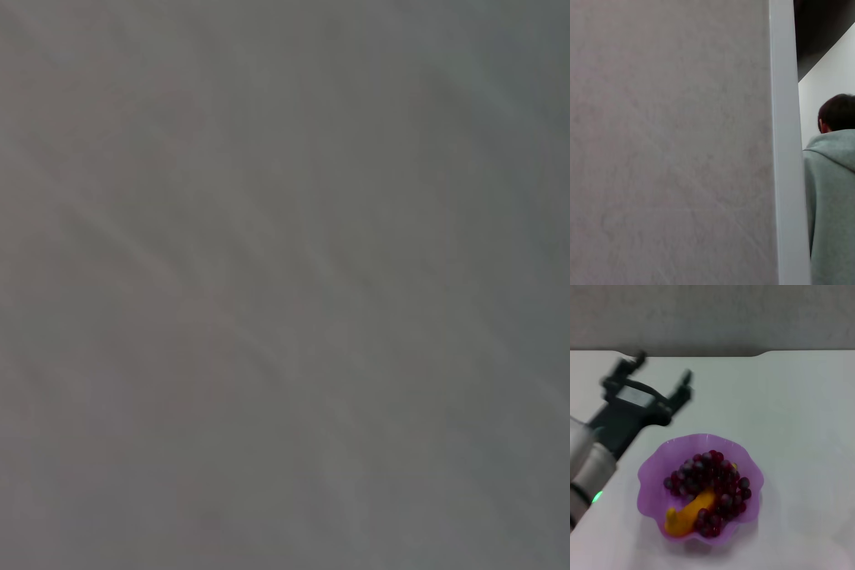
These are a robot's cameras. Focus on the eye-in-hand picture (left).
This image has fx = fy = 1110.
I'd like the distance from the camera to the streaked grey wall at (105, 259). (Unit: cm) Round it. Maybe 61 cm.
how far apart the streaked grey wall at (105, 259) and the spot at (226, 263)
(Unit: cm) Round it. ~8 cm
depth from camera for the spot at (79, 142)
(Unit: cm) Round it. 61 cm or so.
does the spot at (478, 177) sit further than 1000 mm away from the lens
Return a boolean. false
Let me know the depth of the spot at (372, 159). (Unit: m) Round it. About 0.71 m.
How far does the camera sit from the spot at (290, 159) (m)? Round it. Its depth is about 0.68 m.
